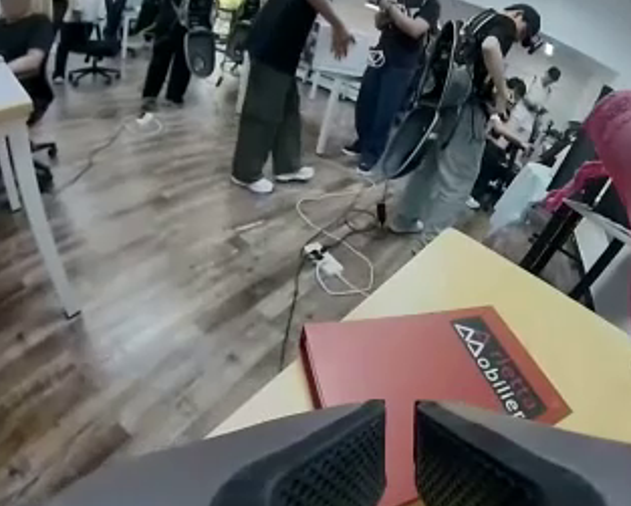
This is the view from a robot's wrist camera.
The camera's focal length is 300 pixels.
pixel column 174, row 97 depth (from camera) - 2.95 meters
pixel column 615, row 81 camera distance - 2.41 meters
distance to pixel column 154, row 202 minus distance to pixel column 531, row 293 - 1.22 meters
